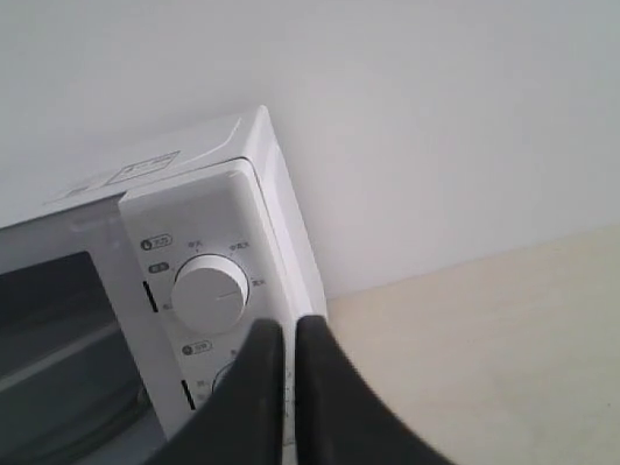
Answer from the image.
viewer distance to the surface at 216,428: 7.7 centimeters
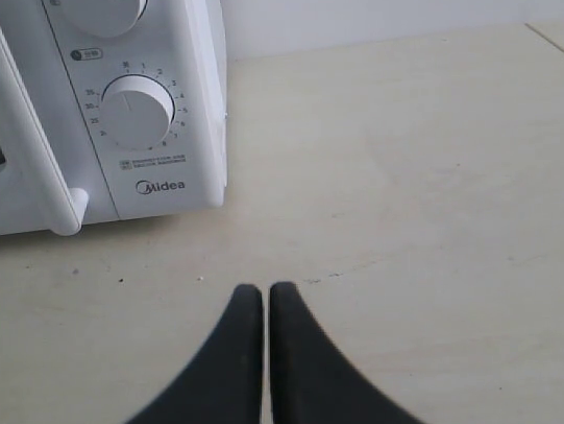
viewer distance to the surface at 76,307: 35.5 centimeters
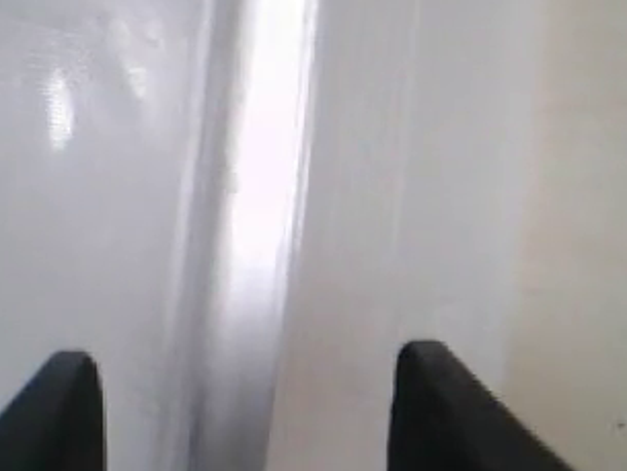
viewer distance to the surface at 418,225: 18.9 centimeters
